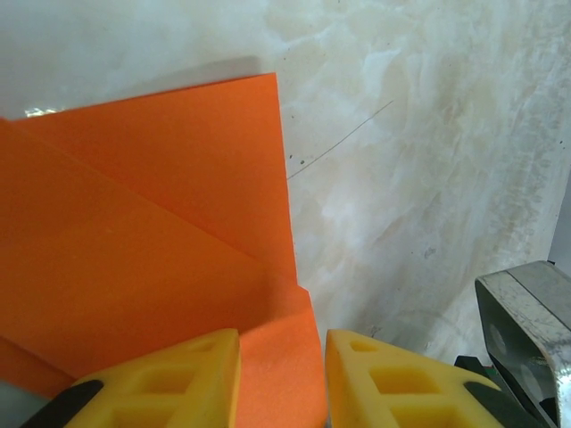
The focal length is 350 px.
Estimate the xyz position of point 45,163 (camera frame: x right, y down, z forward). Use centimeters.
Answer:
(-3.6, -0.8, 5.4)

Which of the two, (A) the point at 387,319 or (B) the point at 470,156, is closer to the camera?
(A) the point at 387,319

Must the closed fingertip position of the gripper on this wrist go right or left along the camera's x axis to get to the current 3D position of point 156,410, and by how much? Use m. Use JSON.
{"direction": "left", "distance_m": 0.021}

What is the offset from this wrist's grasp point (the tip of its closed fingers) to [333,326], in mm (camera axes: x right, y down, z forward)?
(19, 6, 35)

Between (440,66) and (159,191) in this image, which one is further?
(440,66)

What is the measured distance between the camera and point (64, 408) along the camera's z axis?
55 millimetres

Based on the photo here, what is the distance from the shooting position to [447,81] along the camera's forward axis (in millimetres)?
147

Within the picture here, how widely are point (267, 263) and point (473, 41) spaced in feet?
0.471

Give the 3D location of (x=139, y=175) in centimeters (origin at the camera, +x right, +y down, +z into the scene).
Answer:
(-2.6, -0.8, 6.4)

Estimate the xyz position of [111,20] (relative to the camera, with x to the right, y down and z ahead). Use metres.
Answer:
(-0.027, -0.032, 0.056)

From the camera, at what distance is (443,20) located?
13.3 cm

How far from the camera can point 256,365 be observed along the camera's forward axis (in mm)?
97

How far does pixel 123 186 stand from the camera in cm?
6.2

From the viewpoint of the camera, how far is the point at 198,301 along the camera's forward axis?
3.11 inches

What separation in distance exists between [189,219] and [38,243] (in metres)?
0.027

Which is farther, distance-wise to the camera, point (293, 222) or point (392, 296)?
point (392, 296)

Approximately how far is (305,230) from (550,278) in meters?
0.070

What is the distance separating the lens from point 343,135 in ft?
0.349

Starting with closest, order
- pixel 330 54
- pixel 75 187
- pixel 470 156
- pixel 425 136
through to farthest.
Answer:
1. pixel 75 187
2. pixel 330 54
3. pixel 425 136
4. pixel 470 156

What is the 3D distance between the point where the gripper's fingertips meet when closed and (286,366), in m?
0.016

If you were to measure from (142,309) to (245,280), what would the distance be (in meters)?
0.026

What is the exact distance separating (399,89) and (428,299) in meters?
0.123

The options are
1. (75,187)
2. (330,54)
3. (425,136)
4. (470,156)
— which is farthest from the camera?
(470,156)

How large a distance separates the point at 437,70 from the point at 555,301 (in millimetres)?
95

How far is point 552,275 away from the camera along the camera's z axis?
0.319 feet

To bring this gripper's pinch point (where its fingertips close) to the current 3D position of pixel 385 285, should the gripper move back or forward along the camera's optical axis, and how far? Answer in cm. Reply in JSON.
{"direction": "forward", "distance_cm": 5.8}

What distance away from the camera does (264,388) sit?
0.334 feet
